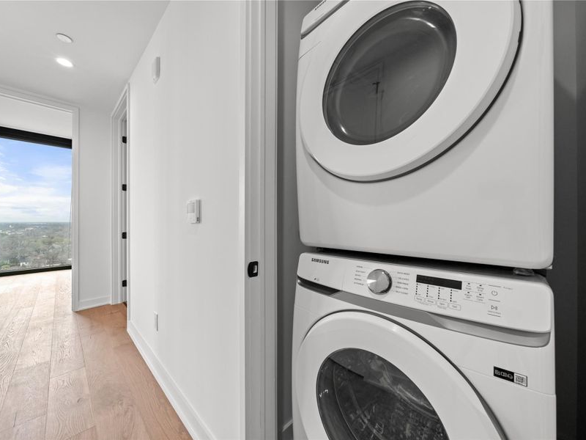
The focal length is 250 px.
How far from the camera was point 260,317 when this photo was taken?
0.83 m

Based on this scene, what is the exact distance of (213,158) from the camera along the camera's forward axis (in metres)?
1.01

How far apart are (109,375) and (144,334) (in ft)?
0.97

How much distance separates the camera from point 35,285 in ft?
10.9

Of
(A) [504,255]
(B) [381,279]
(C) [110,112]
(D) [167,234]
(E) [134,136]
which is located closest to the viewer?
(A) [504,255]

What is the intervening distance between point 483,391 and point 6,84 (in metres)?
3.83

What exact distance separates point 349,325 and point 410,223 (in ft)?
0.94

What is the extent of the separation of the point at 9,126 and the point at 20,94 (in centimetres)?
181

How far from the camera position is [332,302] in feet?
2.26

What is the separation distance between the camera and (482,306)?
1.60 ft

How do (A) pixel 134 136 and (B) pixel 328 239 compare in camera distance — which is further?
(A) pixel 134 136

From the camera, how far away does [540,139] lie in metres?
0.46

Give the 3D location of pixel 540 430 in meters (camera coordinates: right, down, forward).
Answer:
(0.40, 0.34, 0.43)

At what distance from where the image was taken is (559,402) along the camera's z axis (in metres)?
0.86

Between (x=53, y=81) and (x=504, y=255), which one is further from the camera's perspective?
(x=53, y=81)

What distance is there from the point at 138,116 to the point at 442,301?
235cm

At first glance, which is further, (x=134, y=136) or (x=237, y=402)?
(x=134, y=136)

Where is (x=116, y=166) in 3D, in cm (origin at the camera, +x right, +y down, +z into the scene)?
(-200, -60, 278)

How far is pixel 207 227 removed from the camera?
1048mm

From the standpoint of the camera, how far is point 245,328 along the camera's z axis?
0.80 metres

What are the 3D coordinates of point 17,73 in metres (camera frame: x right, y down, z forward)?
(-2.39, -1.26, 2.10)

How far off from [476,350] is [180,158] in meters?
1.34

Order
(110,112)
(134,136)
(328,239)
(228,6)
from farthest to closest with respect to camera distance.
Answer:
(110,112) > (134,136) > (228,6) > (328,239)
